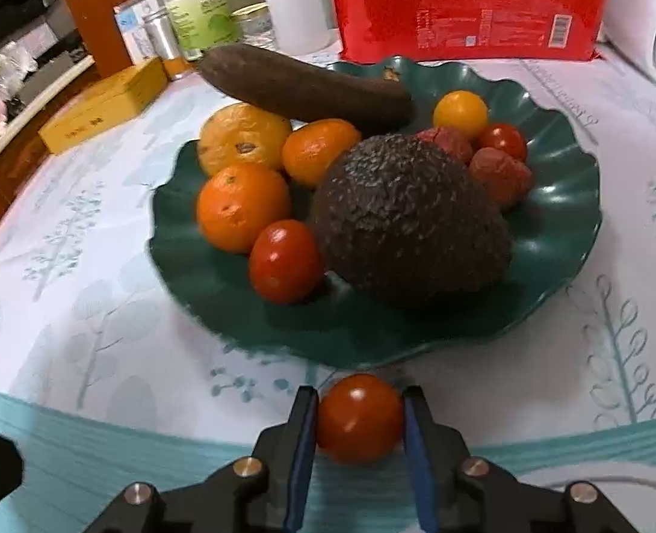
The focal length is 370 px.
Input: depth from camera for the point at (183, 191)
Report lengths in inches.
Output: Depth: 7.9 in.
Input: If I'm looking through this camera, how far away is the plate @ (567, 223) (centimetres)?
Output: About 13.3 cm.
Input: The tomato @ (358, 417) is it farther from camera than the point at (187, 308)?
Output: No
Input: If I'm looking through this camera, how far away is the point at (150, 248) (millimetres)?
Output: About 162 mm.
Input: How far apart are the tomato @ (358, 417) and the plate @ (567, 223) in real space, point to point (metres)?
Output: Around 0.117 m.
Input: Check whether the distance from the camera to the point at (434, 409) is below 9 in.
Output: Yes
